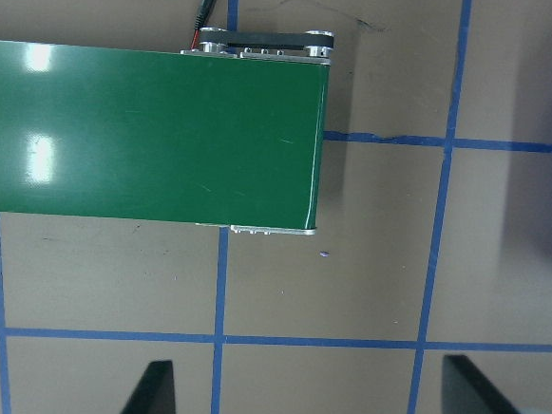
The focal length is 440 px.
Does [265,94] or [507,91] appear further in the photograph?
[507,91]

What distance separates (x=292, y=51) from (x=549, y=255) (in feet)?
1.25

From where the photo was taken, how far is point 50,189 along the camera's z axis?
1.294ft

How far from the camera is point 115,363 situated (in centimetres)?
51.0

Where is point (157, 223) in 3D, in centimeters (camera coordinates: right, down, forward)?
(-12.9, 1.8, 47.8)

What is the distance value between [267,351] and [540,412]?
356 mm

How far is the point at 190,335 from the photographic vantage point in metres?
0.51

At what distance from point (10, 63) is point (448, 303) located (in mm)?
511

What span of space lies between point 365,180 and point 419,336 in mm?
201

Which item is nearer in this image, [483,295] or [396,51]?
[396,51]

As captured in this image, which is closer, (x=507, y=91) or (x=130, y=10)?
(x=130, y=10)

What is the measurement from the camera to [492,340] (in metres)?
0.53

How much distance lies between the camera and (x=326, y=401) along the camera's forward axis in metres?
0.53

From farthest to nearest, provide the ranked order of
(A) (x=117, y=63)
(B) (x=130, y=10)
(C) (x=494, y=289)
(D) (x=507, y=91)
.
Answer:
(C) (x=494, y=289) > (D) (x=507, y=91) > (B) (x=130, y=10) > (A) (x=117, y=63)

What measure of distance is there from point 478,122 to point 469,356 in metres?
0.28

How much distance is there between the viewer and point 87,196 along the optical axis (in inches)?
15.62

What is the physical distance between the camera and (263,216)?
0.41 metres

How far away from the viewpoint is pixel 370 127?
1.539 ft

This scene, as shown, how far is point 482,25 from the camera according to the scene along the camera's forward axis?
45.3 cm

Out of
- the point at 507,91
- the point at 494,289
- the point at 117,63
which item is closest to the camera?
the point at 117,63

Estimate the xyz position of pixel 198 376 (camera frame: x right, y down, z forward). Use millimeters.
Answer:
(-92, 200, 519)

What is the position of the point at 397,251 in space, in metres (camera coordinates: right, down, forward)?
(0.138, 0.050, 0.499)

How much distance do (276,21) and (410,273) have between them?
12.32 inches
